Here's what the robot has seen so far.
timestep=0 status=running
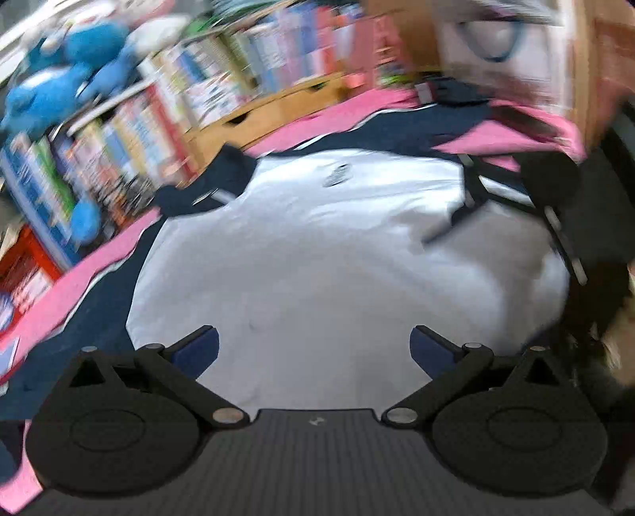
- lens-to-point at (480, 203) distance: 17.7 centimeters
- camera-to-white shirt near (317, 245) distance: 23.8 centimeters
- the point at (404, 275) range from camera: 18.4 centimeters
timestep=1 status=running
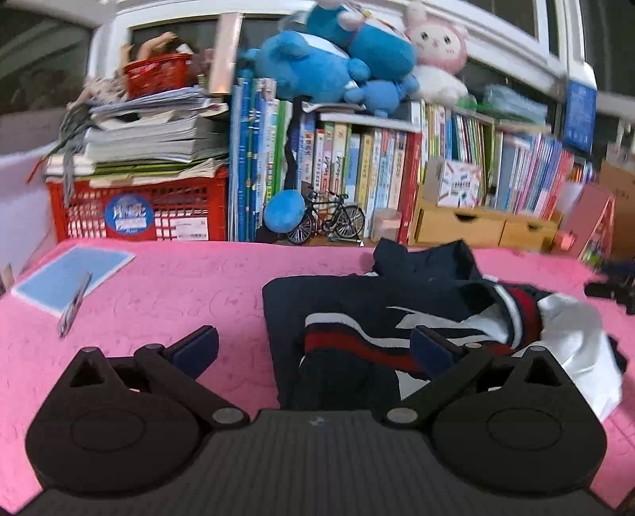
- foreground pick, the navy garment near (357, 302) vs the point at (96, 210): The navy garment near (357, 302)
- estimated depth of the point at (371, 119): 48.8 centimeters
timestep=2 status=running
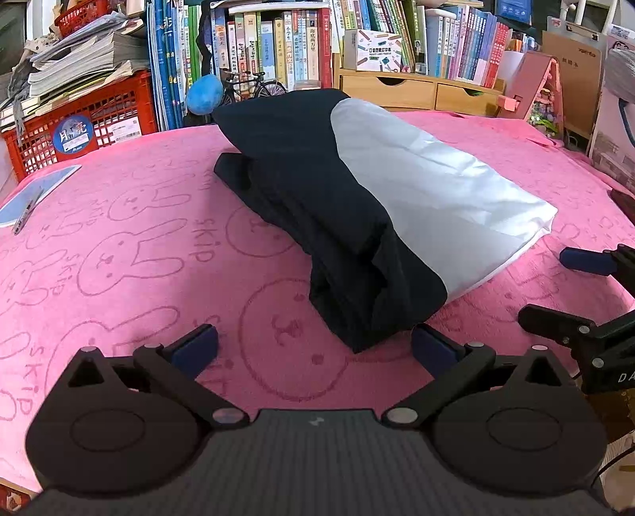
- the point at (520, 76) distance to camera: 50.7 centimeters
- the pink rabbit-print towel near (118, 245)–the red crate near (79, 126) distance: 41.0 centimeters
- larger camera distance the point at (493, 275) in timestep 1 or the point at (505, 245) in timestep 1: The point at (505, 245) in timestep 1
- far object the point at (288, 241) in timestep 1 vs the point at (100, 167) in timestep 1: The point at (288, 241) in timestep 1
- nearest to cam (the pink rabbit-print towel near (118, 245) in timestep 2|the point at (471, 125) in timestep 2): The pink rabbit-print towel near (118, 245) in timestep 2
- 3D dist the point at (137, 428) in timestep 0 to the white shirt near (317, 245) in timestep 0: 20.0 centimeters
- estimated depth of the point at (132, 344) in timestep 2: 13.7 centimeters
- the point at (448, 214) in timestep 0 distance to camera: 22.6 centimeters
